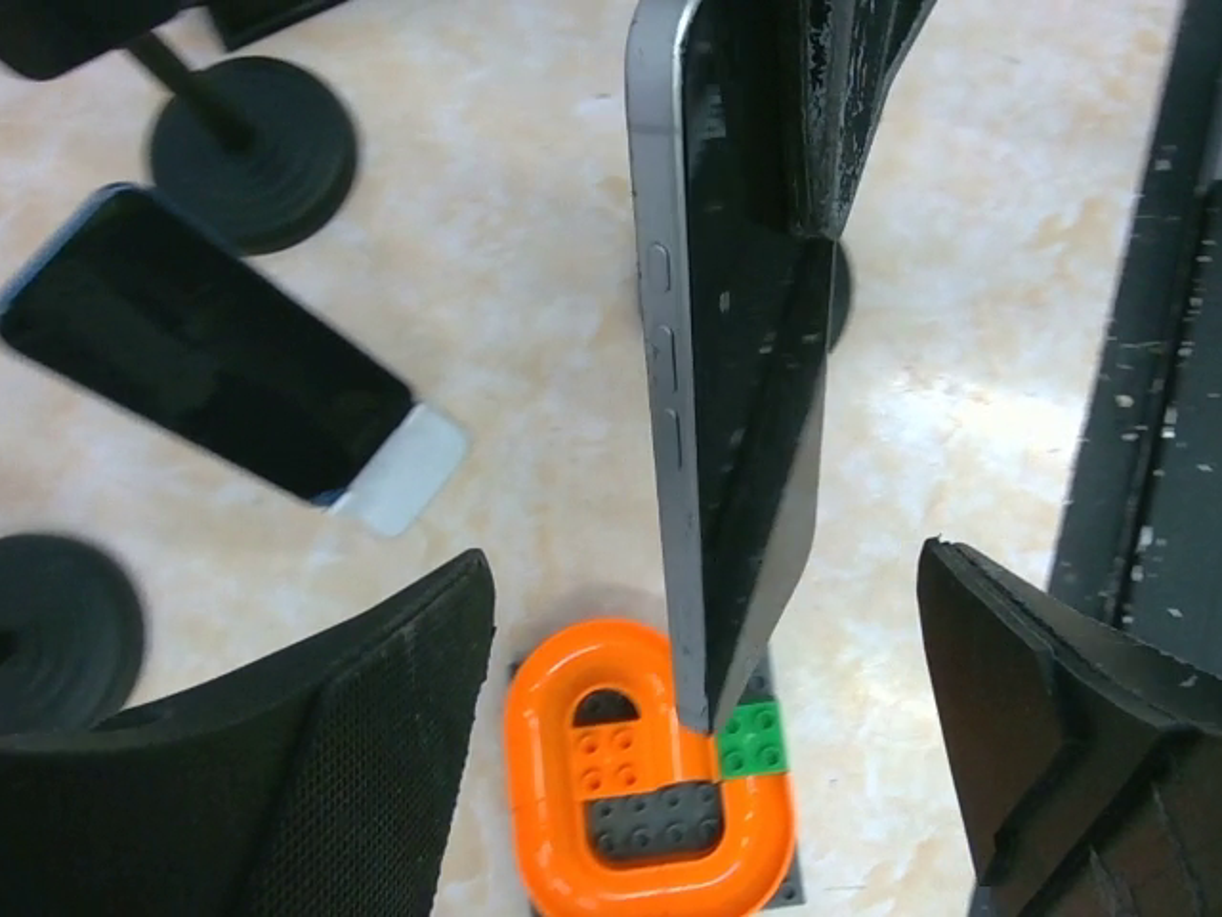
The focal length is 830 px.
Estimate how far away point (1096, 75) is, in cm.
47.0
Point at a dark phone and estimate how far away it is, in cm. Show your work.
Pixel: (138, 310)
Endpoints: (47, 247), (362, 467)
Apparent size = √((362 − 47)² + (467 − 247)²) = 384 px
True size ≈ 14.2 cm
Distance = focal length × true size / apparent size = 830 × 14.2 / 384 = 30.7 cm
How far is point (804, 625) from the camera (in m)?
0.41
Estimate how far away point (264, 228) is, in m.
0.43
